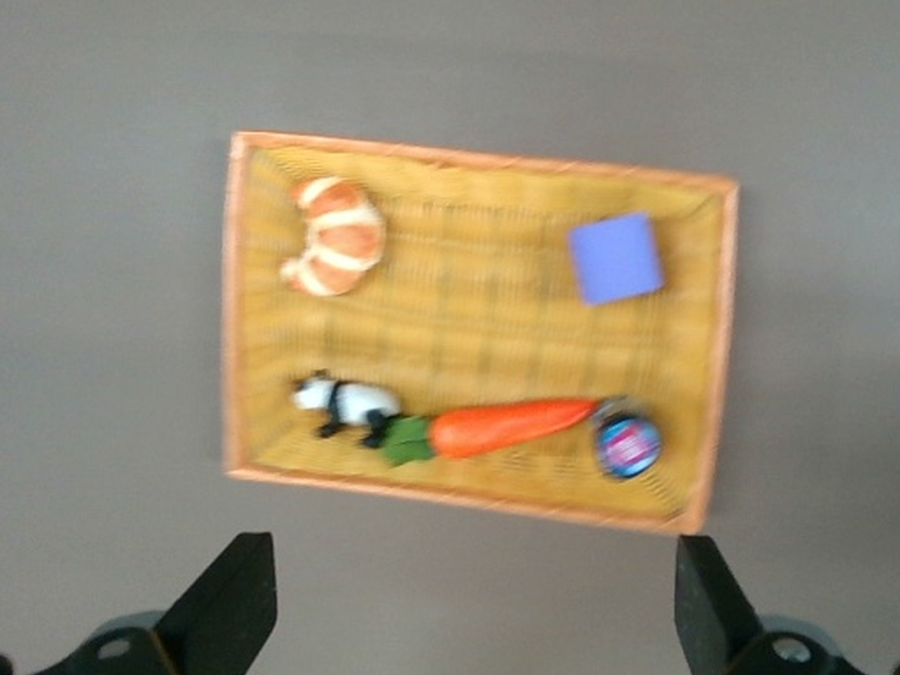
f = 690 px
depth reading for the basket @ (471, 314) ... 23.6 inches
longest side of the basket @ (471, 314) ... 15.8 inches
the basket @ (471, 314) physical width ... 11.0 inches
